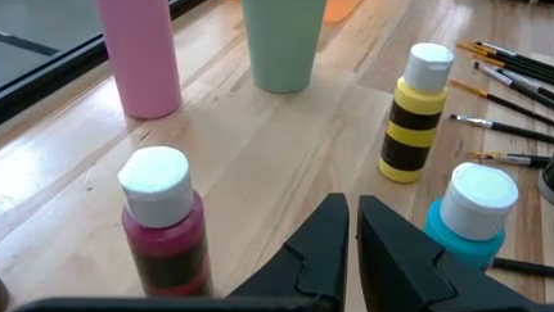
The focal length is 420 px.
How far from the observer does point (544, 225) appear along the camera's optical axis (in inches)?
10.71

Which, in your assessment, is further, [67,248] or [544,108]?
[544,108]

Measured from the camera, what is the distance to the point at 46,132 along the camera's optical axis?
33.7 cm

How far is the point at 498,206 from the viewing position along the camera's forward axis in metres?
0.162

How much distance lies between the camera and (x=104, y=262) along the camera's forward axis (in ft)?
0.817

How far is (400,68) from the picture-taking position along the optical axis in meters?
0.438

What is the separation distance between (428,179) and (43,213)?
0.865ft

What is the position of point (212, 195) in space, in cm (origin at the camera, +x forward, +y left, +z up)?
(28.8, 4.3, -2.7)

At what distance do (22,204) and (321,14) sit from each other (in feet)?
0.868

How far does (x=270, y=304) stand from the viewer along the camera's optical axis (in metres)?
0.035

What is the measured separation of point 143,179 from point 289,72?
23.3 centimetres

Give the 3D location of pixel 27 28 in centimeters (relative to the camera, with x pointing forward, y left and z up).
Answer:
(248.2, 141.4, 72.7)

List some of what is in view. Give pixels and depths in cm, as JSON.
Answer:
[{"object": "turquoise paint bottle", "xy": [473, 216], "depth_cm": 16.9}, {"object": "red paint bottle", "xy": [165, 224], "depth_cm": 18.3}, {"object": "yellow-and-black banded bottle", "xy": [418, 113], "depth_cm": 26.6}]

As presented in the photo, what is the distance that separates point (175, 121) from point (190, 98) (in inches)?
1.51

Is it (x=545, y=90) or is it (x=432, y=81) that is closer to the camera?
(x=432, y=81)

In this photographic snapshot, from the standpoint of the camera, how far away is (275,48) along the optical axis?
1.184ft

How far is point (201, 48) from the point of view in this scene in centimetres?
46.4

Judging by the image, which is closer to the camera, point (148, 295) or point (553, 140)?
point (148, 295)
